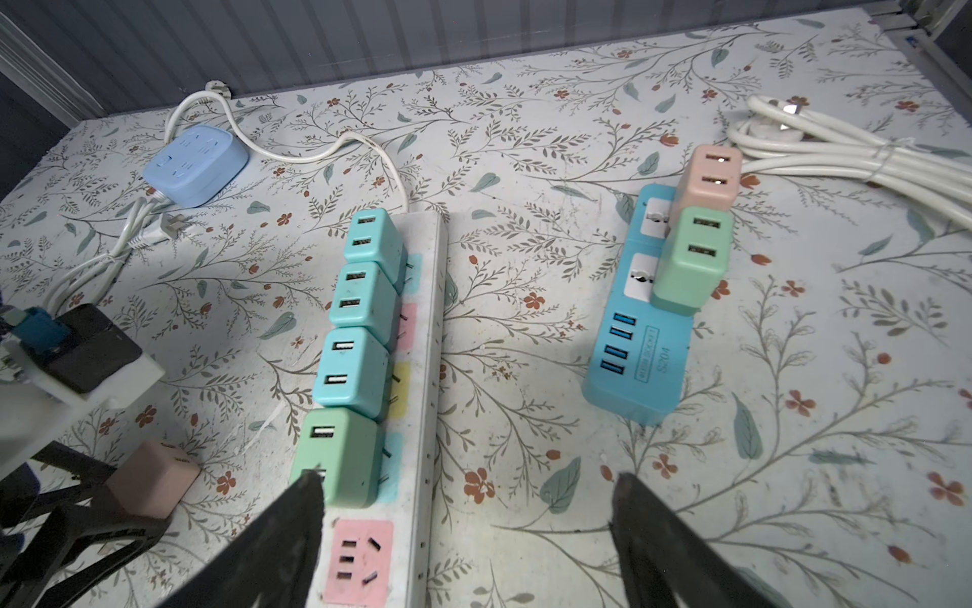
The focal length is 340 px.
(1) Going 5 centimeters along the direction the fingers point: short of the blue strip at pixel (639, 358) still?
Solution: yep
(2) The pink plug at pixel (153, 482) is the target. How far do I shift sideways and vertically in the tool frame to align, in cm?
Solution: 20.7 centimeters to the left and 11.8 centimeters down
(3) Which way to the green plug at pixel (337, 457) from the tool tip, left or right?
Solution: left
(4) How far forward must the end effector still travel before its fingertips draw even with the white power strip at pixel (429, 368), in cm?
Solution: 11.8 centimeters
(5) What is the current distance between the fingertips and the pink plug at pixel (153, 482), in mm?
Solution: 255 millimeters
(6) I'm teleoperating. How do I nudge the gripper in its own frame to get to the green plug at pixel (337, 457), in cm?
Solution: 5.9 centimeters to the left, 4.8 centimeters down and 5.0 centimeters forward
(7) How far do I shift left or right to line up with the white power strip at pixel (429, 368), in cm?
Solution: 2.3 centimeters to the left
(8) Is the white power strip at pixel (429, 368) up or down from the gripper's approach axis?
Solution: down
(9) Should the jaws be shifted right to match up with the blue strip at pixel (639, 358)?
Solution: yep
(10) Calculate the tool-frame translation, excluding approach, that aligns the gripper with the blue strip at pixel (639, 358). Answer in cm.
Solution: 10.2 centimeters to the right and 3.3 centimeters down
